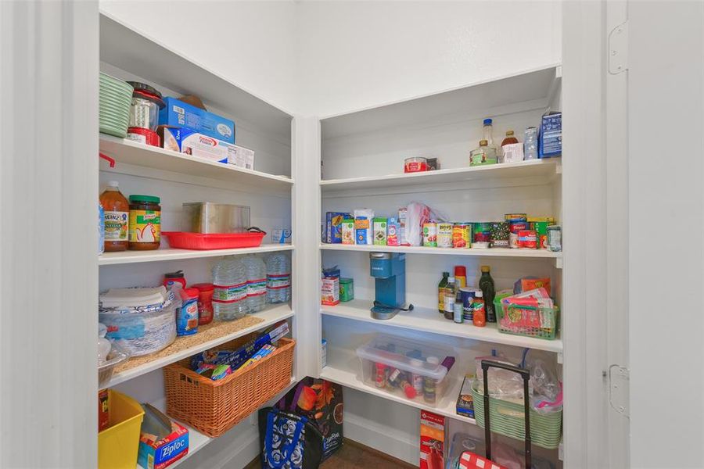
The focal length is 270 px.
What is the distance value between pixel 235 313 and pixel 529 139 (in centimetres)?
156

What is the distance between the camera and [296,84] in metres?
2.04

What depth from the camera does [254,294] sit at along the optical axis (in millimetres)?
1445

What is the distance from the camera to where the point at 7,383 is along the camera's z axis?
0.44m

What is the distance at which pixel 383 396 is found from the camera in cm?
137

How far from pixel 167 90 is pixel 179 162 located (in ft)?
1.38

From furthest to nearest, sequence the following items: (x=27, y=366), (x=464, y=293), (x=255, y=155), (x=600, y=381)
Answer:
1. (x=255, y=155)
2. (x=464, y=293)
3. (x=600, y=381)
4. (x=27, y=366)

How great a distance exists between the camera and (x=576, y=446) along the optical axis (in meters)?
0.94

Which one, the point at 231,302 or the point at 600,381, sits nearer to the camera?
the point at 600,381

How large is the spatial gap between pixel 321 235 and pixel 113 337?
0.96m

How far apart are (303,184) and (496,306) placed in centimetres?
114

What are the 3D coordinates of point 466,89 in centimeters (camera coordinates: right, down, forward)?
(51, -64, 121)

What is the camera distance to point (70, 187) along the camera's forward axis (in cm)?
51

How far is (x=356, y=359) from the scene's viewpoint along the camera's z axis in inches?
68.2

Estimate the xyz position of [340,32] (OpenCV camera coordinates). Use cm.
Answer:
(-8, -138, 186)

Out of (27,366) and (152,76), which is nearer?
(27,366)

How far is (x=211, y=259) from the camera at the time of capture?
1.44 m

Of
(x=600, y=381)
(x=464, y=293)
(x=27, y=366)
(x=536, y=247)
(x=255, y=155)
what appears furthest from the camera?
(x=255, y=155)

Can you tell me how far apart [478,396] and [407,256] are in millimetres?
748

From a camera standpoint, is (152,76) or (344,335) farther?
(344,335)

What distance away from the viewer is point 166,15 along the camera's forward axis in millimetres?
1266

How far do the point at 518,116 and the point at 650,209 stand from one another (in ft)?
3.70

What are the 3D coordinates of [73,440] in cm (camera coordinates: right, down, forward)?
(-52, 39, 51)
